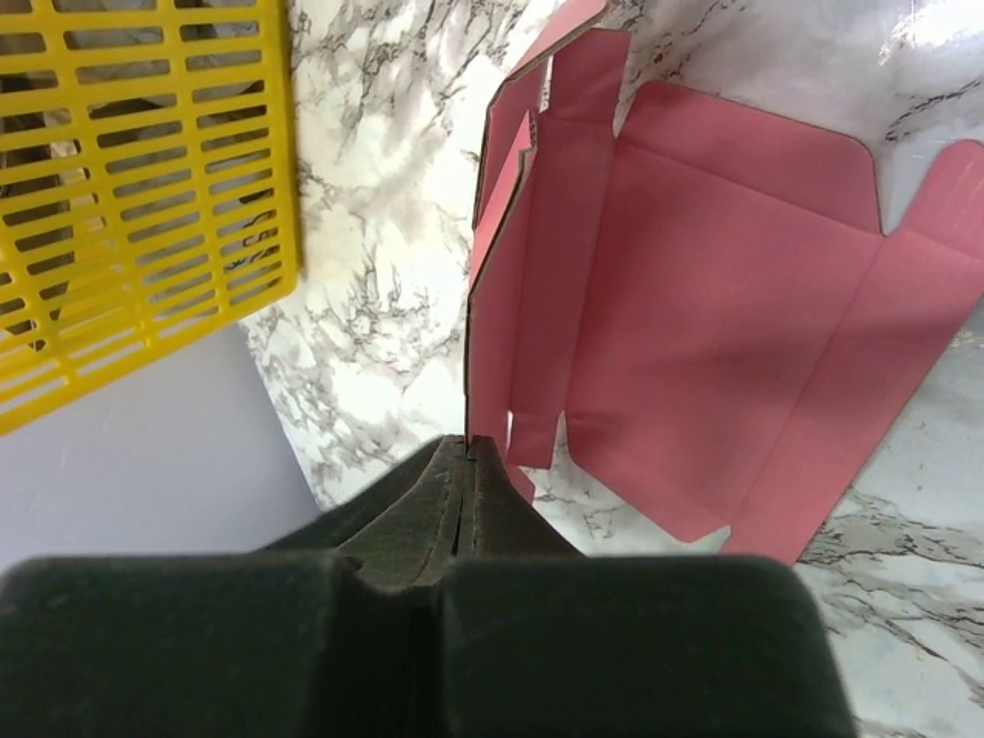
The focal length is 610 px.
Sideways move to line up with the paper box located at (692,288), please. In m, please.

right by 0.067 metres

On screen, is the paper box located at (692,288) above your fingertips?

yes

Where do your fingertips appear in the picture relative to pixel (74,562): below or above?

above

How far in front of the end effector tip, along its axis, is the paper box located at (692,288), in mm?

58 millimetres

